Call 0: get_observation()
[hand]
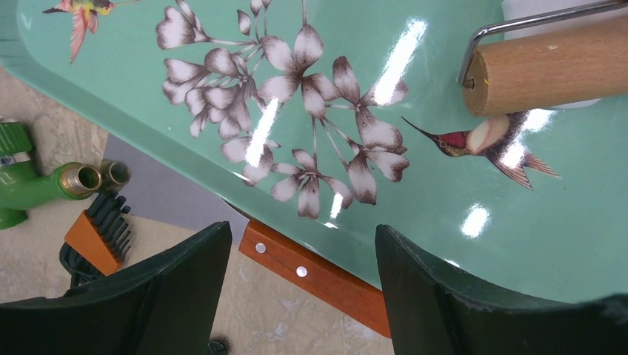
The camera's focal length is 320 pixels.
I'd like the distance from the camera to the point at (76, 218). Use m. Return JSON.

{"estimate_m": 0.247}

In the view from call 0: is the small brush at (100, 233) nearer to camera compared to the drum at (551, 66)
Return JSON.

{"estimate": false}

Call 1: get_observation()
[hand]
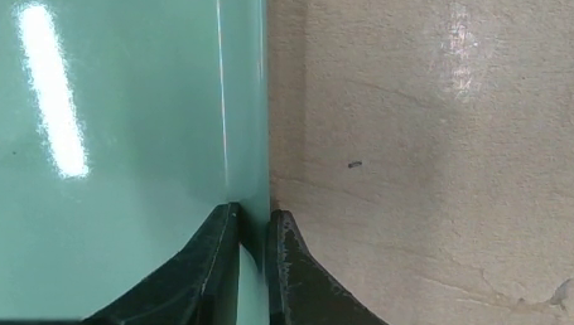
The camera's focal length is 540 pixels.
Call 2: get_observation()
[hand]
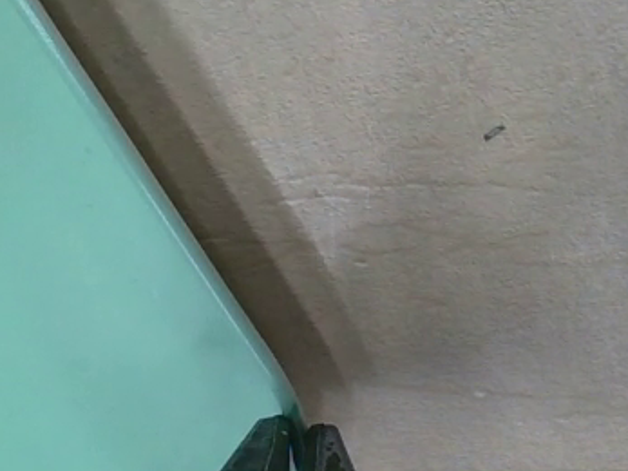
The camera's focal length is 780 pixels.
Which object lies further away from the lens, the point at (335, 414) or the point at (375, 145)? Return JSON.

{"estimate": "point at (335, 414)"}

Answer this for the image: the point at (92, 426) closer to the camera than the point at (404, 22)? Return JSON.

{"estimate": false}

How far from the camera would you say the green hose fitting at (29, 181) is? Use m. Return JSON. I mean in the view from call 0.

{"estimate_m": 0.227}

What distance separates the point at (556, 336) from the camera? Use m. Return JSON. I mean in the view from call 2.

{"estimate_m": 0.145}

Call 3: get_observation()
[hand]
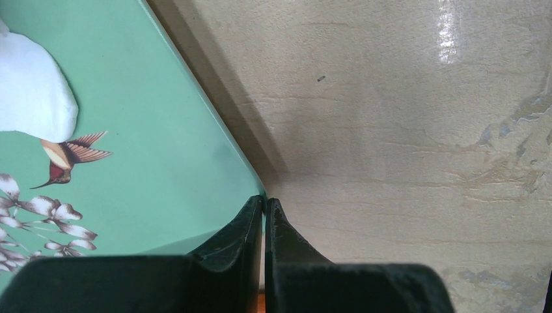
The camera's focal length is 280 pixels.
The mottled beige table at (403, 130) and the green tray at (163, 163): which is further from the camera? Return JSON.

{"estimate": "green tray"}

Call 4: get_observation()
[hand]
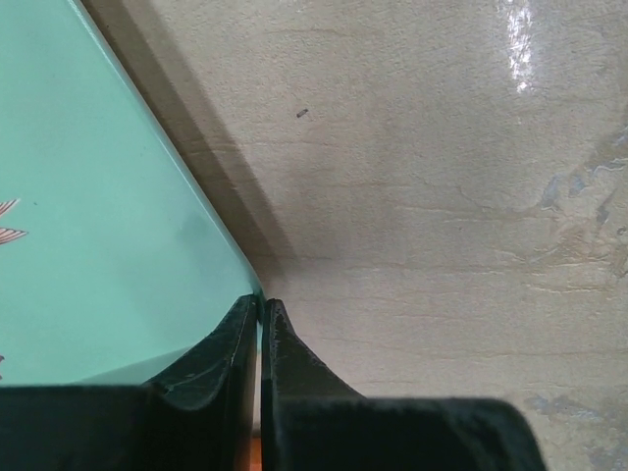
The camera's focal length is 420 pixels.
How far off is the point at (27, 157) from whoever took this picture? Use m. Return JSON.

{"estimate_m": 0.142}

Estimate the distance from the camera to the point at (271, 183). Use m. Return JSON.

{"estimate_m": 0.142}

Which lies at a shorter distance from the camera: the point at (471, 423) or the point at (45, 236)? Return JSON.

{"estimate": "point at (471, 423)"}

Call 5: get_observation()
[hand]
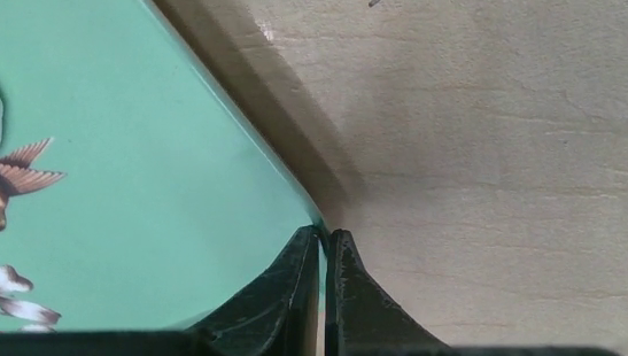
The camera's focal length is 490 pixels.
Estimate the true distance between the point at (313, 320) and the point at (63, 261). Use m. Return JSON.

{"estimate_m": 0.141}

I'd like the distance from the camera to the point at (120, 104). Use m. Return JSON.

{"estimate_m": 0.158}

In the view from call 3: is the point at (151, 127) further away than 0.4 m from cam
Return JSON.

{"estimate": false}

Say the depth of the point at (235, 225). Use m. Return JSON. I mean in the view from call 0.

{"estimate_m": 0.215}

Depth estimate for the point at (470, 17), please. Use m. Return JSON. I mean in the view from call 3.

{"estimate_m": 0.108}

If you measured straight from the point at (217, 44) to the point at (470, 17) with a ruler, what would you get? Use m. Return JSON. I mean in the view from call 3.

{"estimate_m": 0.104}

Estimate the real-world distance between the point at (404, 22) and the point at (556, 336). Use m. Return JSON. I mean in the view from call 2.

{"estimate_m": 0.064}

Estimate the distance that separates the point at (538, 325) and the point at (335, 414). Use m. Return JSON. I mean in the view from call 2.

{"estimate_m": 0.047}

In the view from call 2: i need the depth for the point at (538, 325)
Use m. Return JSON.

{"estimate_m": 0.145}

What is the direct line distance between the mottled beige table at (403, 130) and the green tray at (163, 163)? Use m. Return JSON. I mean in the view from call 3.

{"estimate_m": 0.134}

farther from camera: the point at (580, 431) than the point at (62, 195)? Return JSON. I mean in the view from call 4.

{"estimate": true}

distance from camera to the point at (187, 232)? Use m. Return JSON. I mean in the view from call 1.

{"estimate_m": 0.153}

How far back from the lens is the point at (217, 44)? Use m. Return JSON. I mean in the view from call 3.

{"estimate_m": 0.126}

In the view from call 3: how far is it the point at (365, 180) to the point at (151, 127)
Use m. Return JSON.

{"estimate_m": 0.121}

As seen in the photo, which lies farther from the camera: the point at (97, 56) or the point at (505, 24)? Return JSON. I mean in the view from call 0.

{"estimate": "point at (97, 56)"}

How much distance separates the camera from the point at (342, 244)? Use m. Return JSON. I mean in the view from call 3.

{"estimate_m": 0.182}

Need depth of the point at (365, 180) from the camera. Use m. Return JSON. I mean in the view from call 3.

{"estimate_m": 0.153}

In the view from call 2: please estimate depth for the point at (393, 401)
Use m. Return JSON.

{"estimate_m": 0.159}

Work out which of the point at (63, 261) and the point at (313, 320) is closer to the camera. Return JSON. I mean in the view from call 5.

{"estimate": "point at (313, 320)"}

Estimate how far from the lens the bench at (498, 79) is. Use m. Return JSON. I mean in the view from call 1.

{"estimate_m": 0.141}

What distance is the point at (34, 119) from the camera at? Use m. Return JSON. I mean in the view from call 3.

{"estimate_m": 0.157}

